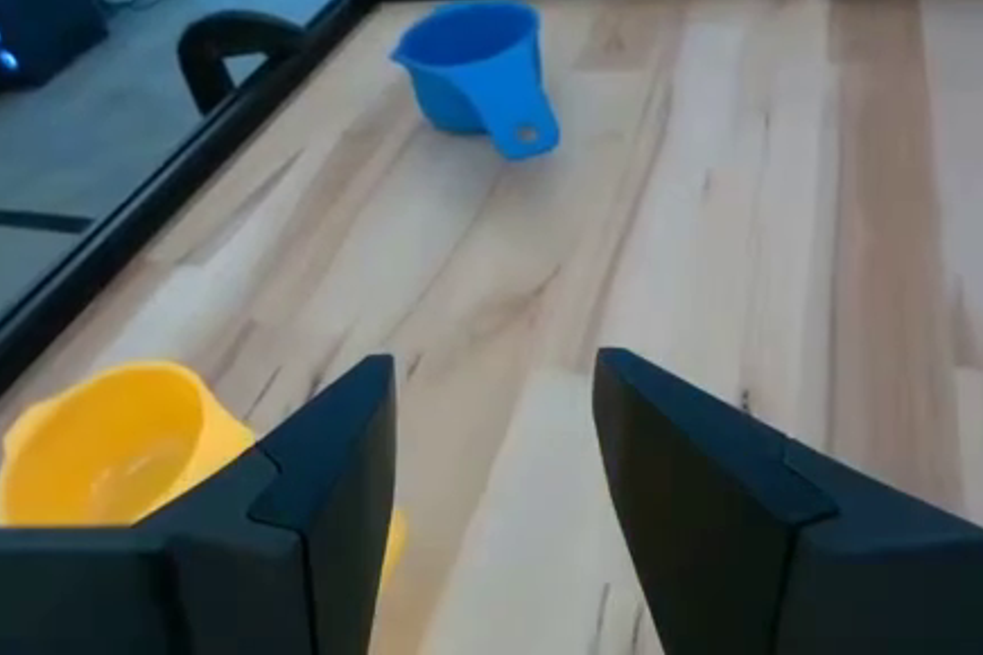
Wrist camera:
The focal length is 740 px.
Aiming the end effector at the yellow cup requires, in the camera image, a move down.
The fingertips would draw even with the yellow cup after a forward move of 132 mm.
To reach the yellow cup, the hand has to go left.
